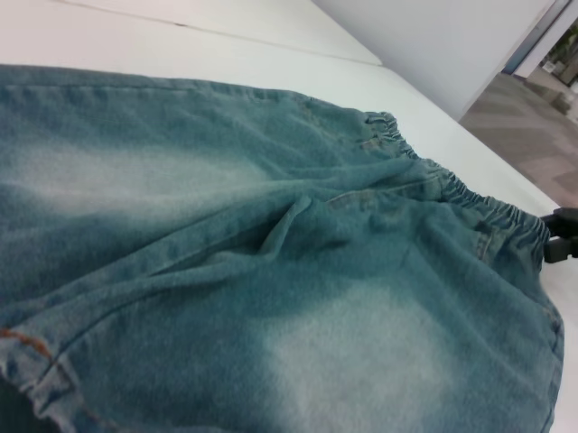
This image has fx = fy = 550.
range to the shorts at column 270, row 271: 31 centimetres
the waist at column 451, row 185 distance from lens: 54 centimetres
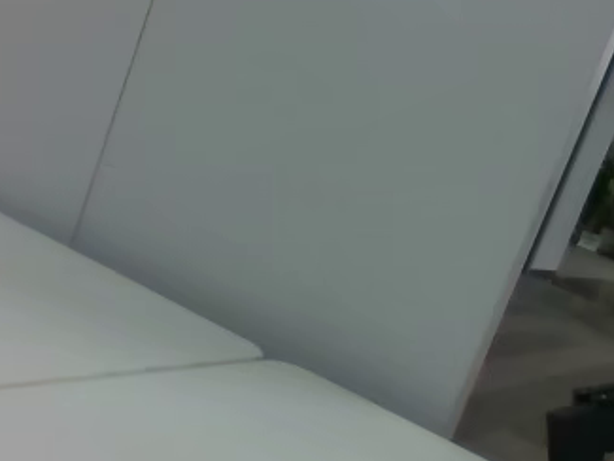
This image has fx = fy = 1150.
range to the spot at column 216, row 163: 101 centimetres
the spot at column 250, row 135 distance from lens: 100 centimetres
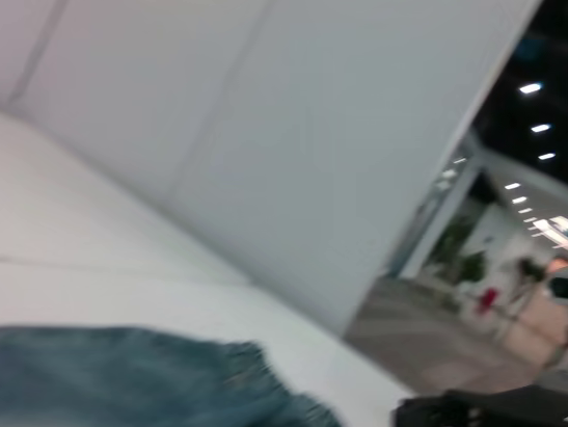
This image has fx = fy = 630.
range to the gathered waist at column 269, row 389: 55 centimetres
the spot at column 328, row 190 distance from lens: 102 centimetres
